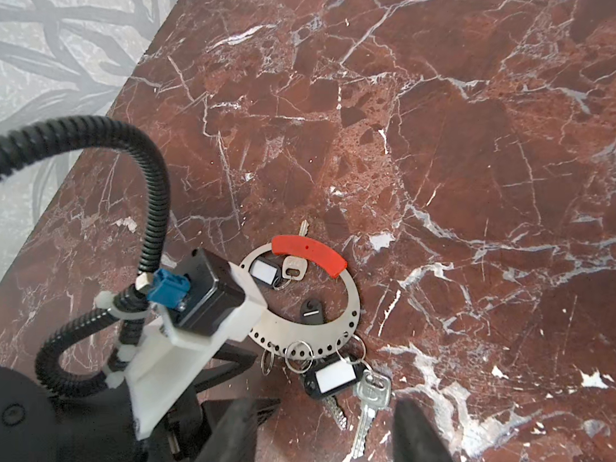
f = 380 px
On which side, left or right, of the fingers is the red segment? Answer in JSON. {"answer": "left"}
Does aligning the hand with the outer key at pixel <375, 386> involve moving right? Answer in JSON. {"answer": true}
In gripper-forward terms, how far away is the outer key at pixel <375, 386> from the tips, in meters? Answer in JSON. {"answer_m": 0.123}
